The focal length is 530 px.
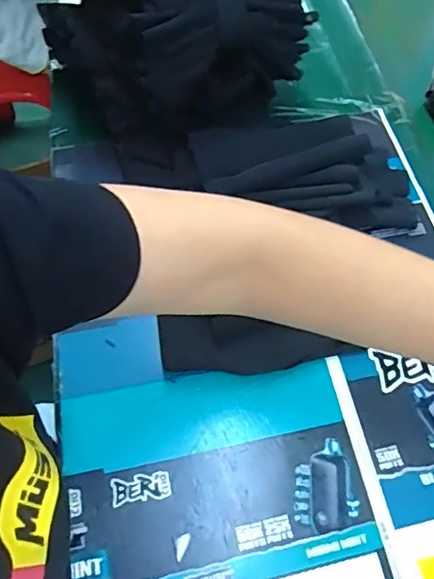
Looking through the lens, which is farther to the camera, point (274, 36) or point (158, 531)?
point (274, 36)

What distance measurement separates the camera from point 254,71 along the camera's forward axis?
49.6cm

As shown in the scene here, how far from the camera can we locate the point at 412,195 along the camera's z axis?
53.2 centimetres

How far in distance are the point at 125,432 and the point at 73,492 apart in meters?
0.05

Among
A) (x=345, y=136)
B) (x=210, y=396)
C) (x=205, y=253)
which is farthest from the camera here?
(x=345, y=136)

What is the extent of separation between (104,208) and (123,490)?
24.2 centimetres

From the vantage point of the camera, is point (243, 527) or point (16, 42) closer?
point (243, 527)

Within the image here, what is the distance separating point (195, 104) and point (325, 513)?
0.37 meters

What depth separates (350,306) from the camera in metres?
0.33

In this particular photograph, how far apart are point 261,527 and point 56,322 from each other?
0.23 m

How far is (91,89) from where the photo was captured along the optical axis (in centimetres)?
51.5

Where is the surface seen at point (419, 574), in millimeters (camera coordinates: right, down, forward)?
(144, 198, 392)

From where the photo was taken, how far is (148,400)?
44.8 cm

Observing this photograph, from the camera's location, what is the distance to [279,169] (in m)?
0.50

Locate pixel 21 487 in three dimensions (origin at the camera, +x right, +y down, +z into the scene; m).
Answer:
(-0.088, 0.089, 0.262)

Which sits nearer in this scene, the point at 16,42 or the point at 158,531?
the point at 158,531

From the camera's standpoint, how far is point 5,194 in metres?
0.22

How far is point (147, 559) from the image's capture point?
395mm

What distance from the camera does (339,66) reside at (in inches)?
25.14

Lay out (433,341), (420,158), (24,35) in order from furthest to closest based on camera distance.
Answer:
(24,35) > (420,158) > (433,341)

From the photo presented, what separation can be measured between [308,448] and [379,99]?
1.318ft

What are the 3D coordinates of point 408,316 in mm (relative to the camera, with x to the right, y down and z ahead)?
(119, 15, 327)

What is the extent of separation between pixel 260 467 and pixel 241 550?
57 mm
